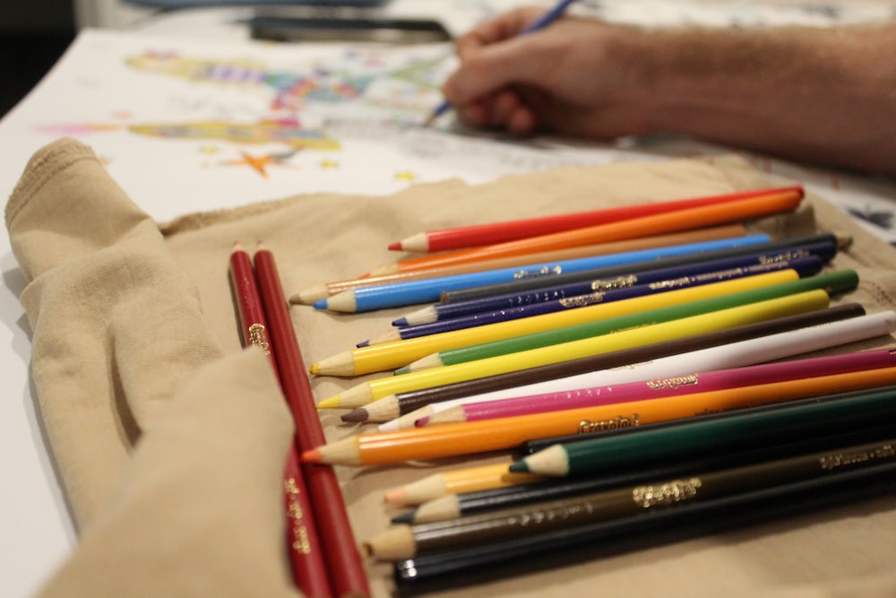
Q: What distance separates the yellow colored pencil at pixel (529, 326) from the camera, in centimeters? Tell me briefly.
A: Maybe 31.4 cm.
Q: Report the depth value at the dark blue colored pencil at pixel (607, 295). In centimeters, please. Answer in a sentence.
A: Its depth is about 33.5 cm.
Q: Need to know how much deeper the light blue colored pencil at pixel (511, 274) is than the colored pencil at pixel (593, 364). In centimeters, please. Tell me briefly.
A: by 4.5 cm
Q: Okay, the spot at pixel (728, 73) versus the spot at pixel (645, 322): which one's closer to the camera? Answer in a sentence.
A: That would be the spot at pixel (645, 322).
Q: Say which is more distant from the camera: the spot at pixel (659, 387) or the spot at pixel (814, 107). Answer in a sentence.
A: That's the spot at pixel (814, 107).
